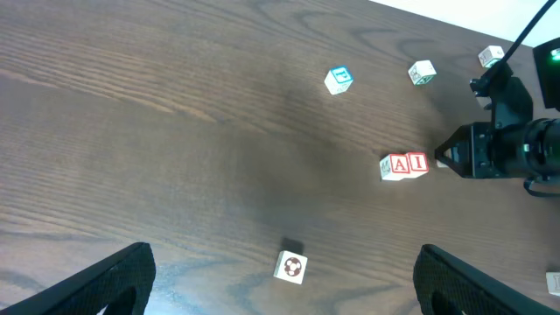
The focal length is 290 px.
### Distance of point 31,68 from the lens? Give it in inches.
~15 inches

### What's the range from the camera to point 174,290? Give it in inches.
~13 inches

### How much more depth does point 380,21 have than point 145,84? Give it in inches.
~6 inches

### Range to point 139,178? Give it in inches.
~14 inches

### Point 163,66 from point 416,213, distance? Give it in inches.
~17 inches

